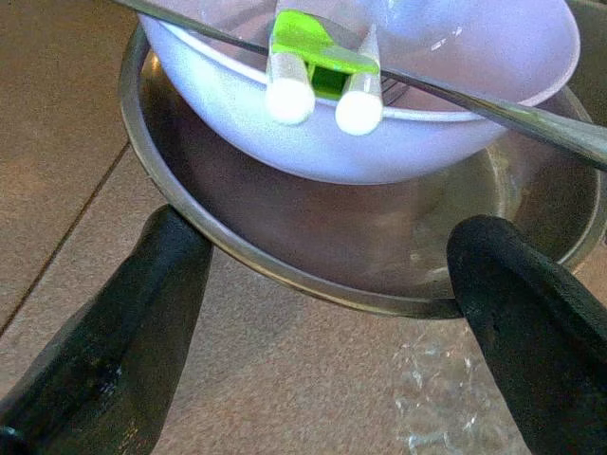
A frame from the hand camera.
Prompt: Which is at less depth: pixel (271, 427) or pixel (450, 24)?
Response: pixel (271, 427)

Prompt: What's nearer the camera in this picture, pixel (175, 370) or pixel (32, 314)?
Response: pixel (175, 370)

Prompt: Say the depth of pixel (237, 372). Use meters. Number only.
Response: 0.118

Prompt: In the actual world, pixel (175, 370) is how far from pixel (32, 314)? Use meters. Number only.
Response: 0.071

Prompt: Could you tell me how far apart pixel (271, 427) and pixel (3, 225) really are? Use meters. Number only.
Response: 0.111

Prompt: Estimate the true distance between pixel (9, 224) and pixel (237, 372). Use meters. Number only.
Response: 0.092

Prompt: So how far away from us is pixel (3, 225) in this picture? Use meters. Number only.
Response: 0.128

